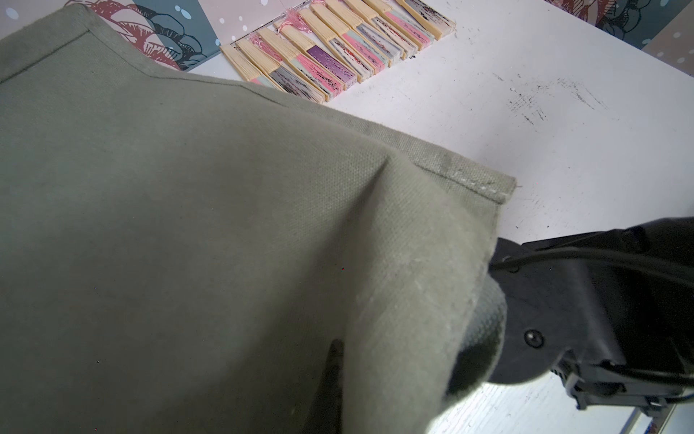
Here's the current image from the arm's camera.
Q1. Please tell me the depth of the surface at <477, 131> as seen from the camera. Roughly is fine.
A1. 357 mm.

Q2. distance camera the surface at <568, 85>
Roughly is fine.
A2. 385 mm.

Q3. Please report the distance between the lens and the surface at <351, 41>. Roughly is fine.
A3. 424 mm.

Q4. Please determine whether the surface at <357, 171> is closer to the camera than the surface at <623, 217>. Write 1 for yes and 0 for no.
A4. 1

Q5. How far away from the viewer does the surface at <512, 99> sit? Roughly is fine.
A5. 378 mm.

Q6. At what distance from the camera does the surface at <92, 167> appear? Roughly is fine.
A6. 143 mm.

